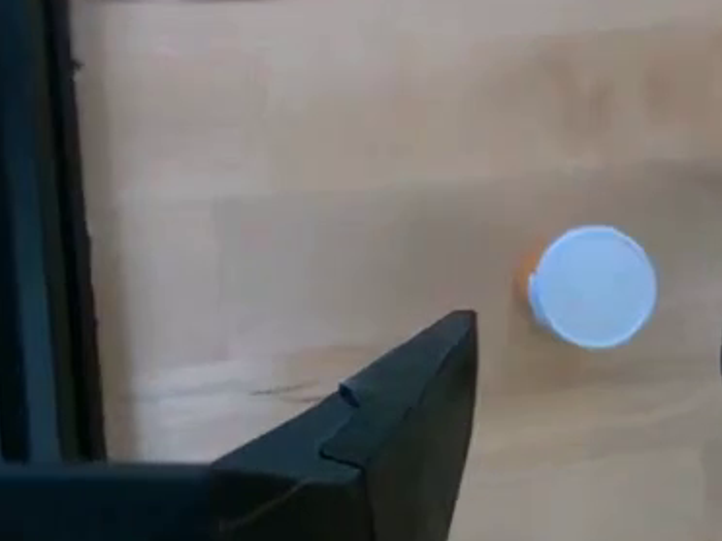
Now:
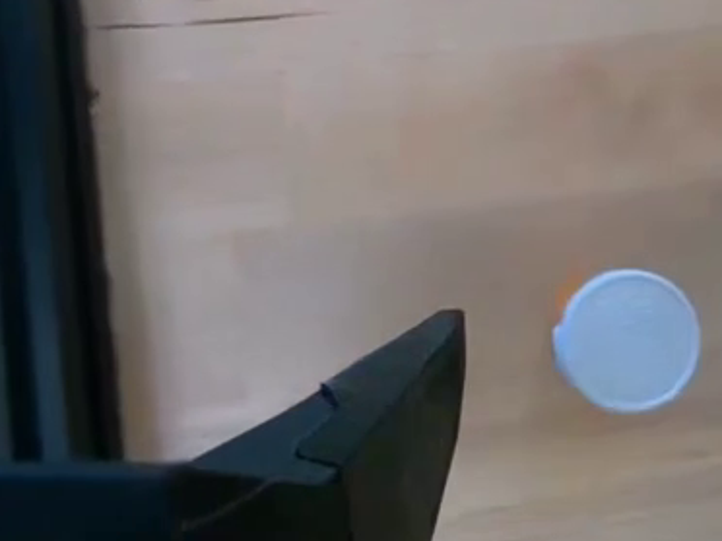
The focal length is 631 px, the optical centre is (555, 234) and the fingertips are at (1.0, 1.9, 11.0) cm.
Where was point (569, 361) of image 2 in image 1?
[542, 304]
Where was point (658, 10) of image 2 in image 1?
[616, 9]
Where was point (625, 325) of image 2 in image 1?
[591, 273]
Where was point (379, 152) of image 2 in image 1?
[357, 129]
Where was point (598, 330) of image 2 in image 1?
[568, 277]
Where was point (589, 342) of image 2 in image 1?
[559, 287]
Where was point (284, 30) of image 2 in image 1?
[267, 11]
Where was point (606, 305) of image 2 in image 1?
[574, 255]
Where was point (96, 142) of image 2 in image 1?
[79, 112]
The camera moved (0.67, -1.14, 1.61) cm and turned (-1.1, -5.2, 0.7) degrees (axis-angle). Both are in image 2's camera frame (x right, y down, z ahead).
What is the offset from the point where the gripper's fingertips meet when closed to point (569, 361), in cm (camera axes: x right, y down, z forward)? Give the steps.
Match in image 1: (542, 304)
Lens distortion: small
Corrected for the turn = (542, 304) rotated by (1.1, 5.2, -0.7) degrees = (600, 292)
Shift in y = 292 − 361 = -69 px
Pixels from centre = 292 − 234 = 58 px
Depth = (focal length × move down − pixels from centre × move ahead) / shift = (631 × (-1.14) − 58 × 1.61) / (-69) = (-719.34 − 93.38) / (-69) = -812.72 / (-69) = 11.8 cm
Right of the camera = (x − centre x) × depth / focal length = (569 − 555) × 11.8 / 631 = 0.3 cm
Down from the camera = (y − centre y) × depth / focal length = (361 − 234) × 11.8 / 631 = 2.4 cm
Offset = (right, down, depth) − fingertips = (0.3, 2.4, 11.8) − (1.0, 1.9, 11.0) = (-0.7, 0.5, 0.8) cm
Between the fingers? maybe
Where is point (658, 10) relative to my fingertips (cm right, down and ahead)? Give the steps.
Match in image 1: (616, 9)
Lens distortion: small
Corrected for the turn = (616, 9) rotated by (1.1, 5.2, -0.7) degrees = (672, -9)
Shift in y = -9 − 10 = -19 px
Pixels from centre = -9 − 234 = -243 px
Depth = (focal length × move down − pixels from centre × move ahead) / shift = (631 × (-1.14) − (-243) × 1.61) / (-19) = (-719.34 − (-391.23)) / (-19) = -328.11 / (-19) = 17.3 cm
Right of the camera = (x − centre x) × depth / focal length = (658 − 555) × 17.3 / 631 = 2.8 cm
Down from the camera = (y − centre y) × depth / focal length = (10 − 234) × 17.3 / 631 = -6.1 cm
Offset = (right, down, depth) − fingertips = (2.8, -6.1, 17.3) − (1.0, 1.9, 11.0) = (1.8, -8.0, 6.3) cm
Between the fingers? no
